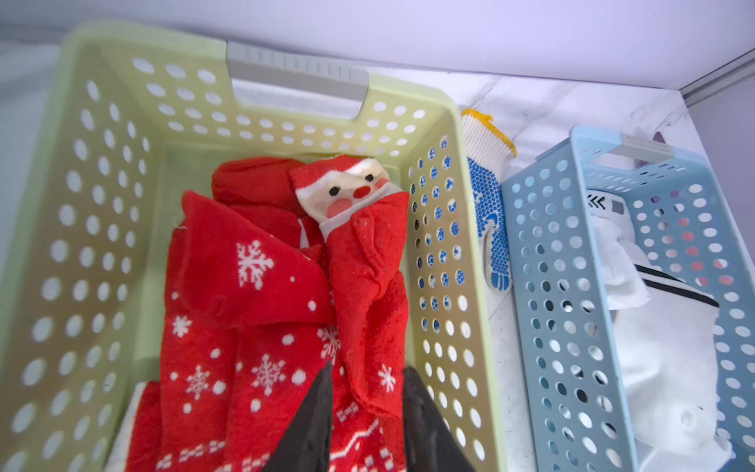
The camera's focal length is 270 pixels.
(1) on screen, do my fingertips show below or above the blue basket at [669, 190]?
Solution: In the photo, the fingertips are below the blue basket at [669, 190].
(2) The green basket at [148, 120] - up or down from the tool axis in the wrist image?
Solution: Per the wrist feed, pointing the jaws at the green basket at [148, 120] needs a move up.
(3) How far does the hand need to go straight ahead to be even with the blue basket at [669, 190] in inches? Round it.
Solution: Projected onto the approach axis, the distance from the fingertips to the blue basket at [669, 190] comes to 9 in.
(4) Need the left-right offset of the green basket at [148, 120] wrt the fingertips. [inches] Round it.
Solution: Compared with the fingertips, the green basket at [148, 120] sits off to the side by 6 in left.
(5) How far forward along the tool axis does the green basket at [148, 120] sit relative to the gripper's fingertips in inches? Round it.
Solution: The forward distance from the fingertips along the tool axis to the green basket at [148, 120] is 5 in.
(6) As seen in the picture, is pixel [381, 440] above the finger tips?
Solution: No.
